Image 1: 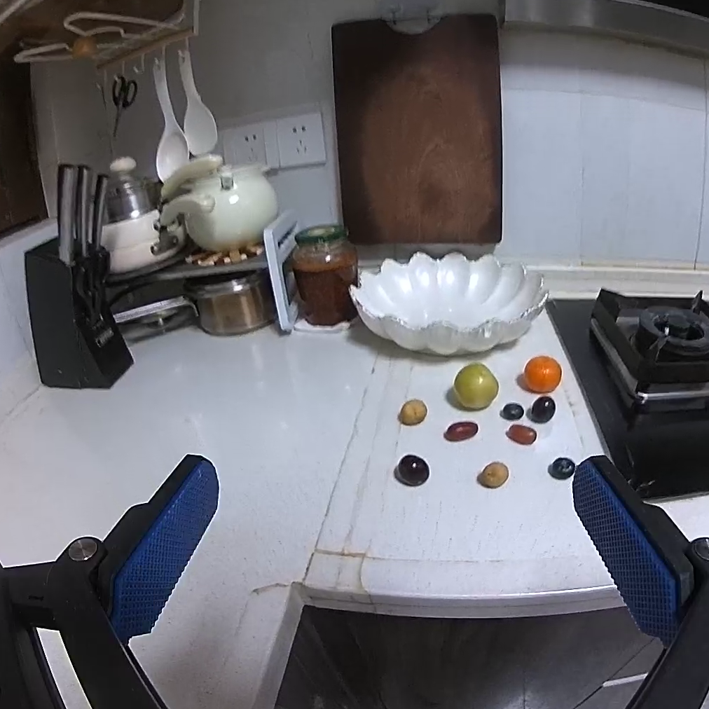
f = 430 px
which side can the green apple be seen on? Right.
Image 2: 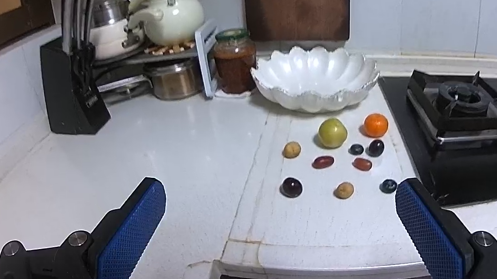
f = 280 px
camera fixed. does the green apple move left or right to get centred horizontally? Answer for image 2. Left.
